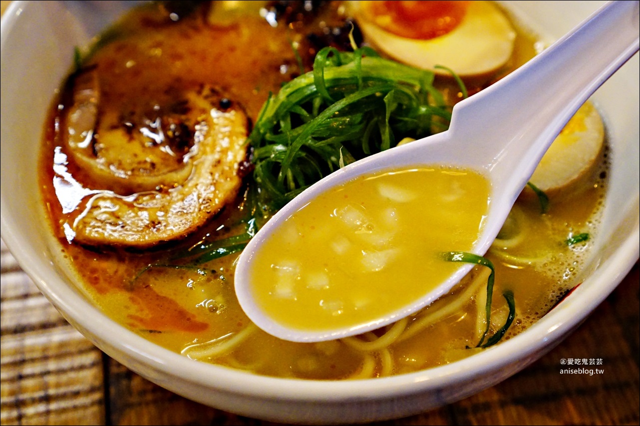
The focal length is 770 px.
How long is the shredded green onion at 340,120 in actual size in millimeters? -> Roughly 68 millimeters.
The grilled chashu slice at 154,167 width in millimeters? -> Roughly 62 millimeters.
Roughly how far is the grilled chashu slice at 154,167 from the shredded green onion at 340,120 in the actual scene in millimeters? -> Roughly 61 millimeters.
